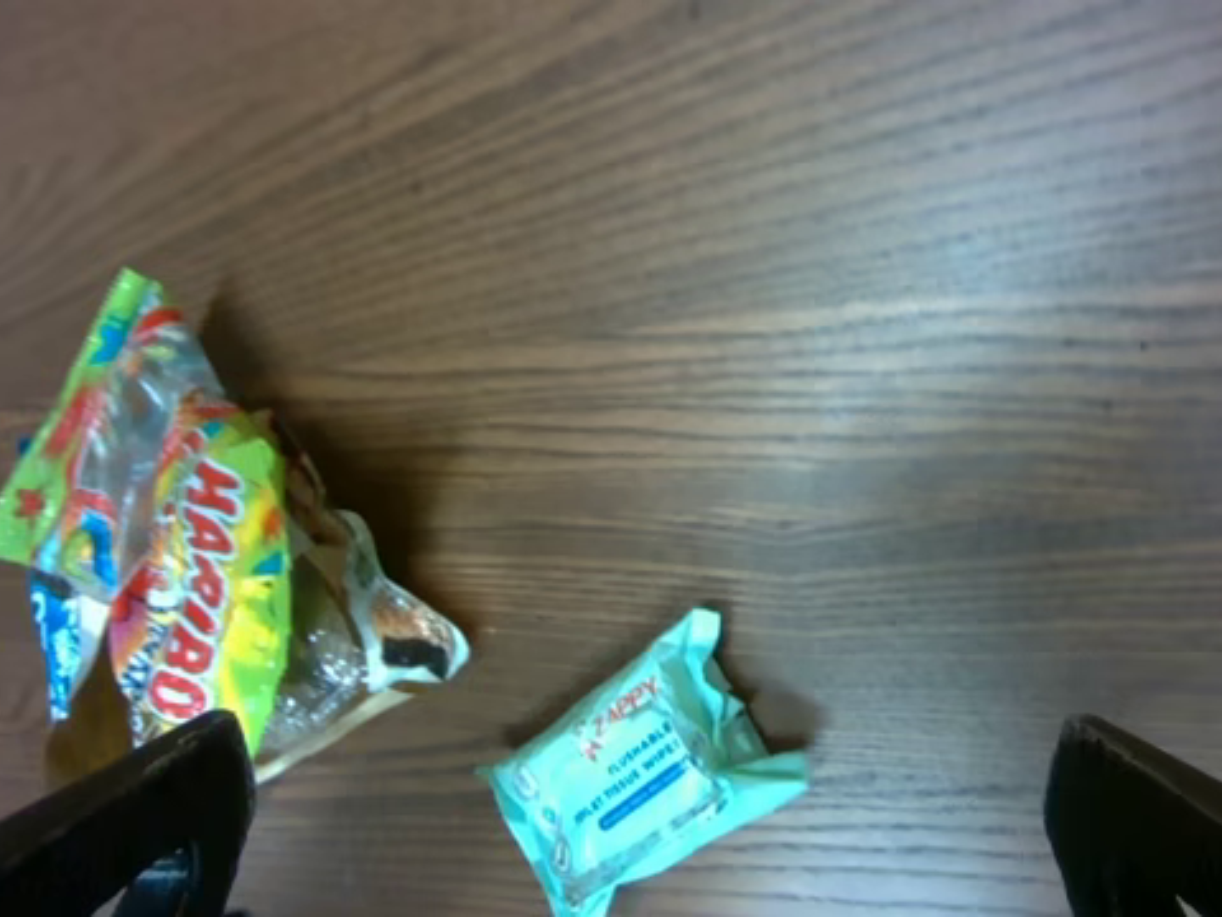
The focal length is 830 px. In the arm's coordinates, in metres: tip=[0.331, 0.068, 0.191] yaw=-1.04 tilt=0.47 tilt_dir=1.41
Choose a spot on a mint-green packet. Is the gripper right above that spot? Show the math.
Mint-green packet: at (647, 775)
Going straight down, the gripper lands at: (862, 485)
Error right in the image: about -0.064 m
Error up in the image: about -0.098 m
Image right, in the arm's axes = (cos(yaw), sin(yaw)) = (cos(-1.04), sin(-1.04)) = (0.506, -0.862)
Image up, in the arm's axes = (-sin(yaw), cos(yaw)) = (0.862, 0.506)
Move = error right * image right + error up * image up = -0.064 * (0.506, -0.862) + (-0.098) * (0.862, 0.506) = (-0.117, 0.006) m
New position = tip + move = (0.331, 0.068) + (-0.117, 0.006) = (0.214, 0.074) m
Length of the move = sqrt((-0.117)^2 + 0.006^2) = 0.117 m
Lined up (within 0.02 m)? 0.117 >= 0.02, so no
